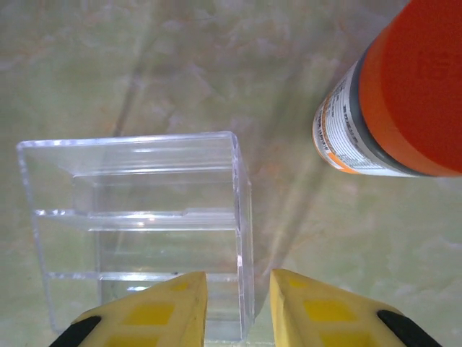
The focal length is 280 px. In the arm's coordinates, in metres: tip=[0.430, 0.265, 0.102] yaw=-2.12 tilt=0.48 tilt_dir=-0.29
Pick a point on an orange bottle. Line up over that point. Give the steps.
Orange bottle: at (388, 121)
Going straight down, the gripper lands at: (255, 234)
Gap right in the picture ~ 0.042 m
Gap up in the picture ~ 0.048 m
Picture right, in the arm's axes = (cos(yaw), sin(yaw)) = (cos(-2.12), sin(-2.12)) = (-0.522, -0.853)
Picture up, in the arm's axes = (-sin(yaw), cos(yaw)) = (0.853, -0.522)
Move = gap right * picture right + gap up * picture up = 0.042 * (-0.522, -0.853) + 0.048 * (0.853, -0.522) = (0.019, -0.061) m
New position = tip + move = (0.430, 0.265) + (0.019, -0.061) = (0.449, 0.204) m
Distance to move = sqrt(0.019**2 + (-0.061)**2) = 0.064 m
Lined up before moving (within 0.02 m)? 0.064 >= 0.02, so no
